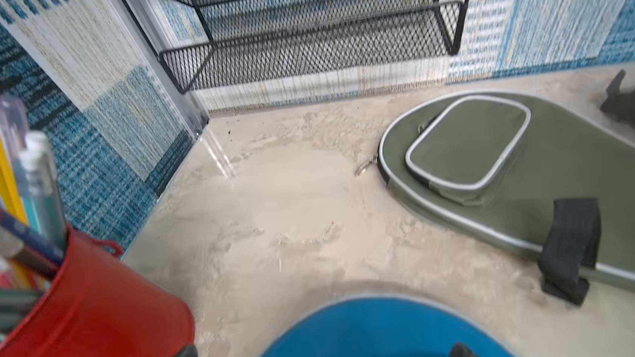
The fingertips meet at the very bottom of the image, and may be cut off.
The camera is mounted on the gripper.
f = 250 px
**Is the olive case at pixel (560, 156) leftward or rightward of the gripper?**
Right, no doubt.

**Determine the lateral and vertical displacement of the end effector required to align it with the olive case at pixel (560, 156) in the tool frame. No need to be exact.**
The gripper should go 0.21 metres right and 0.03 metres up.

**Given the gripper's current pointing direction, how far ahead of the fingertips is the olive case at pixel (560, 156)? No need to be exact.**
0.16 metres forward.

